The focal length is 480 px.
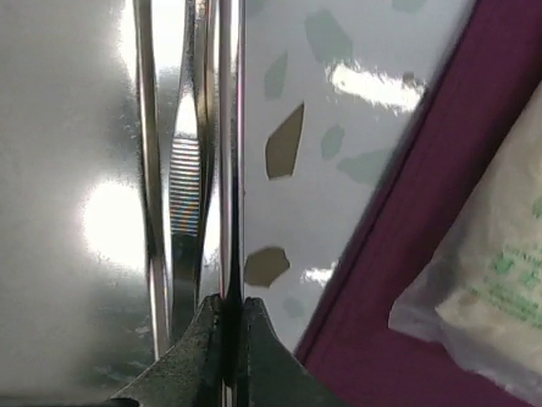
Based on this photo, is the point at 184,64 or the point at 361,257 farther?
the point at 361,257

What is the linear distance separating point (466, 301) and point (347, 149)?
0.205 feet

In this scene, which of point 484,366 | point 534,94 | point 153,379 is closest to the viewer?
point 153,379

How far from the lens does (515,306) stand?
5.78 inches

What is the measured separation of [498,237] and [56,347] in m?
0.159

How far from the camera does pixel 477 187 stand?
15.2cm

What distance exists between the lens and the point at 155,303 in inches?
6.64

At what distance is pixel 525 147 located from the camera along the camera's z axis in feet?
0.463

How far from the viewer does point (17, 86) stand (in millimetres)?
153

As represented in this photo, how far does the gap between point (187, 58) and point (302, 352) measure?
0.113 meters

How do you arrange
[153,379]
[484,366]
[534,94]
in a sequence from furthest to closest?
[484,366], [534,94], [153,379]

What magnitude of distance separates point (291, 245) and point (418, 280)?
0.045 m

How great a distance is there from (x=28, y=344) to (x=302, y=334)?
10.3 centimetres

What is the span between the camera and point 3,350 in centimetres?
17.5

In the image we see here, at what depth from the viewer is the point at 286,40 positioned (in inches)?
6.03

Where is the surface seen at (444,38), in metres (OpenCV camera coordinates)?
(0.055, -0.052, 0.152)

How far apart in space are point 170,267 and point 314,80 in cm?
7.8

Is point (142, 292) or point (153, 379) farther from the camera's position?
point (142, 292)

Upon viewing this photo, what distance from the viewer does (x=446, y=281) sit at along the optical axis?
15.4cm

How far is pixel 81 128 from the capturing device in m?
0.154

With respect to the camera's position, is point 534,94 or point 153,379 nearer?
point 153,379

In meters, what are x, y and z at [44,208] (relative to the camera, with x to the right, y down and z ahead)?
(-0.078, 0.002, 0.162)

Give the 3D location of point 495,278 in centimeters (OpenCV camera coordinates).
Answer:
(6.9, 2.3, 14.6)
